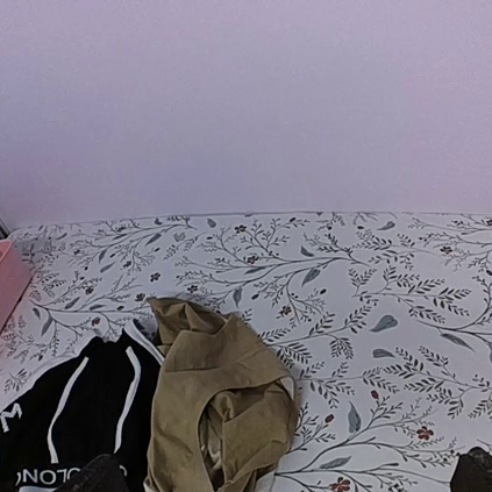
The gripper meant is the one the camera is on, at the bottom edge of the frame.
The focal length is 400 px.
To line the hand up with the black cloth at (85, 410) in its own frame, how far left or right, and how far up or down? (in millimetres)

left by 232 mm, down by 224 mm

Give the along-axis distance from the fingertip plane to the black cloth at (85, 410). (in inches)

9.3 in

